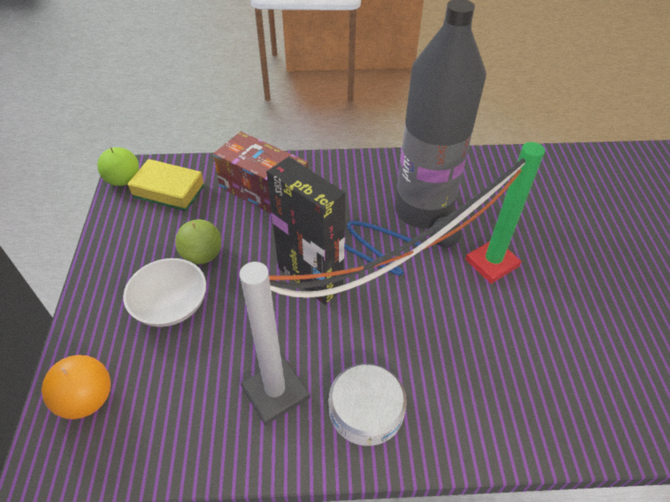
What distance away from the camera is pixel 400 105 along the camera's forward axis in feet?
8.109

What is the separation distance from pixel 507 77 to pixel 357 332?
2.298 metres

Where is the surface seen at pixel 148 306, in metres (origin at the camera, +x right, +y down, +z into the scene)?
(-0.241, 0.072, 0.703)

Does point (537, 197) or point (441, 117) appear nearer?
point (441, 117)

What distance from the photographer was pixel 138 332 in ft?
2.240

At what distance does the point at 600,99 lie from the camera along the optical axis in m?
2.506

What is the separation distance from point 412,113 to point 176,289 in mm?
381

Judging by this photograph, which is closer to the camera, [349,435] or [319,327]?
[349,435]

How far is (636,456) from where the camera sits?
587 mm

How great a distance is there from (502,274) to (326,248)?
26.1 centimetres

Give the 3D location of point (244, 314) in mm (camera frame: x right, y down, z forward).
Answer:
(-117, 82, 701)

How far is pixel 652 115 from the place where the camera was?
2.435 metres

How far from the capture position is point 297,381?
62.5 centimetres

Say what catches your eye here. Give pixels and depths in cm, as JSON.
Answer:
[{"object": "box", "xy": [306, 223], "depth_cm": 61.5}, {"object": "sponge", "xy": [167, 185], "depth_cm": 81.1}, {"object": "can", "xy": [367, 404], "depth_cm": 58.6}, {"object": "bottle", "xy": [440, 120], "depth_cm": 64.9}]

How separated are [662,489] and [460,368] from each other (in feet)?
3.731

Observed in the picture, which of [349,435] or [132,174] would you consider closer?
[349,435]

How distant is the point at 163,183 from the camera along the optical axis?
813mm

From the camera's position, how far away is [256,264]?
46.0 cm
